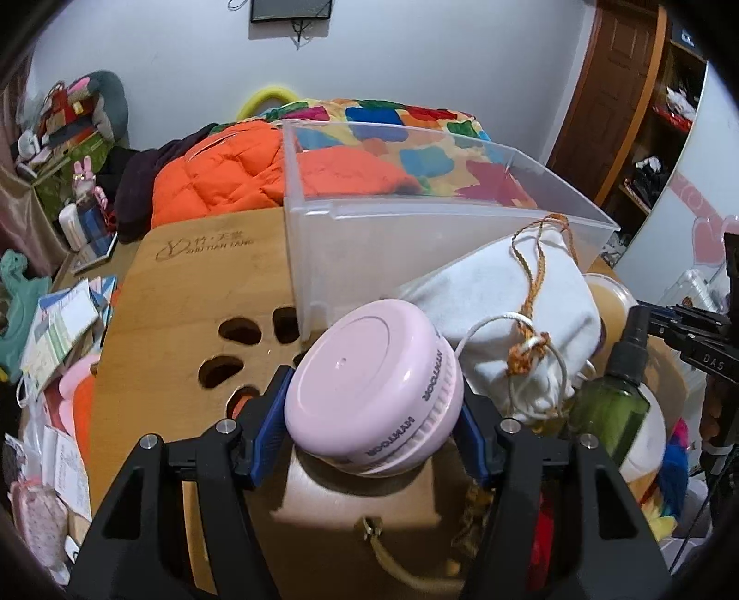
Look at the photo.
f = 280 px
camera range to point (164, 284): 16.2 cm
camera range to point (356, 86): 129.1 cm
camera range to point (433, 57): 120.3 cm
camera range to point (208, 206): 27.6 cm
